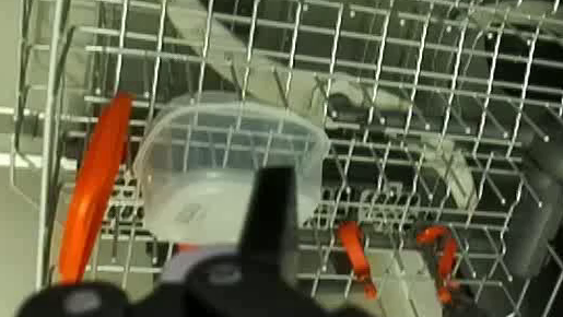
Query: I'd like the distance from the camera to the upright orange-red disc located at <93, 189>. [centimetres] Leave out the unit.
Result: 69.7
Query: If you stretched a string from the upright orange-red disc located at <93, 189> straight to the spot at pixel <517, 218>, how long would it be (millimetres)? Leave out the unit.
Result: 473
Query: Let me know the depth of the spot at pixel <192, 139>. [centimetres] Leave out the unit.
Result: 74.6
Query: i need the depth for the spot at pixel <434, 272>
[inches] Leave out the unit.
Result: 35.6
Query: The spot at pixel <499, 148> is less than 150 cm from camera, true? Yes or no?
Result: yes
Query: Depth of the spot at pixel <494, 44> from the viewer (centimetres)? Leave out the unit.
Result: 85.6
